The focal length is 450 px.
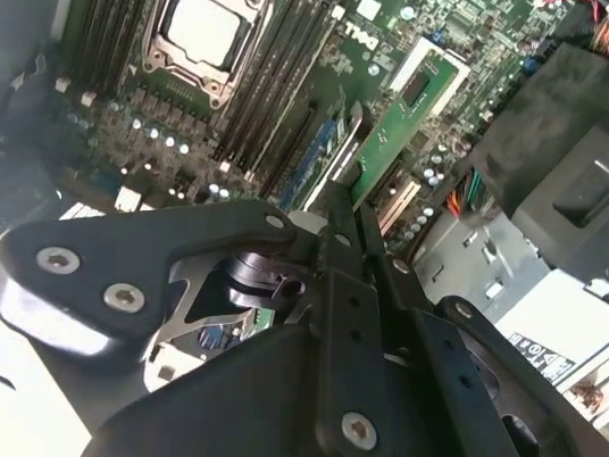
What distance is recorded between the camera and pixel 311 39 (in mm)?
324

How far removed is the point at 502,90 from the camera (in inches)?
13.16

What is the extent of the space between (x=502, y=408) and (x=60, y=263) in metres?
0.098

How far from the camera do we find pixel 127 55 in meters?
0.341

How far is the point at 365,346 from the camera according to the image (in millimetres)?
83

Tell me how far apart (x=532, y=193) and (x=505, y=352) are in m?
0.169

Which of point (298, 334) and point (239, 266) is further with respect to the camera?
point (239, 266)

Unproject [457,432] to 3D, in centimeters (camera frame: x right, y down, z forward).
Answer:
(2.5, 3.3, 7.2)

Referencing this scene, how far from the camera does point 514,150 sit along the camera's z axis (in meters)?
0.283

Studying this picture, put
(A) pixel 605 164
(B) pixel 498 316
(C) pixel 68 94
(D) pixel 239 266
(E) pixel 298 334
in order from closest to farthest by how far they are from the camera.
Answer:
1. (E) pixel 298 334
2. (D) pixel 239 266
3. (A) pixel 605 164
4. (B) pixel 498 316
5. (C) pixel 68 94

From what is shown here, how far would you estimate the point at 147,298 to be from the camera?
7.7 centimetres

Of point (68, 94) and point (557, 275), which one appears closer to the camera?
point (557, 275)

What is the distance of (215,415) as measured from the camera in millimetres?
66

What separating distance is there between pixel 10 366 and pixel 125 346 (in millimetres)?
24

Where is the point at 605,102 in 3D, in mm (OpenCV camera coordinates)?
(158, -66, 231)

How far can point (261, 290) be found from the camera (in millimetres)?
116

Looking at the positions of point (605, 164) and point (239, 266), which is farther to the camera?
point (605, 164)

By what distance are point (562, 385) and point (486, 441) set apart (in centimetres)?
25.8

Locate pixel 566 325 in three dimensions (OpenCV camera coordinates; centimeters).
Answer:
(15.4, 5.7, 25.9)

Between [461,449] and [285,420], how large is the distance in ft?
0.092

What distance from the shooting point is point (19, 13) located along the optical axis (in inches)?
11.16

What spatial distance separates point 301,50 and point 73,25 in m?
0.169

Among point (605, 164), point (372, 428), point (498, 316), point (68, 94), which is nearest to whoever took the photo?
point (372, 428)
